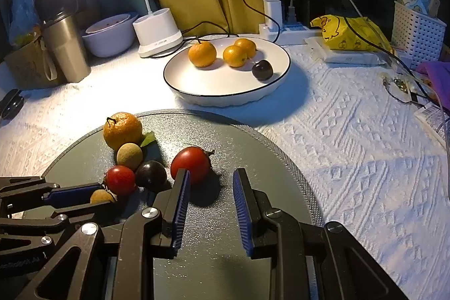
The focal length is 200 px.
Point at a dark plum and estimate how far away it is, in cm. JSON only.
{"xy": [262, 70], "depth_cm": 25.2}
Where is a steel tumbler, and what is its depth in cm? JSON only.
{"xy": [65, 48], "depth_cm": 32.2}
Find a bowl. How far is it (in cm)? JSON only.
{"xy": [110, 38], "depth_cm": 39.1}
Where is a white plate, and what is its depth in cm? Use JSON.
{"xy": [214, 89], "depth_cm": 26.7}
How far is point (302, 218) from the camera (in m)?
0.13
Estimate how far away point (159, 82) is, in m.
0.32
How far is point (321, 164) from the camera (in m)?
0.16
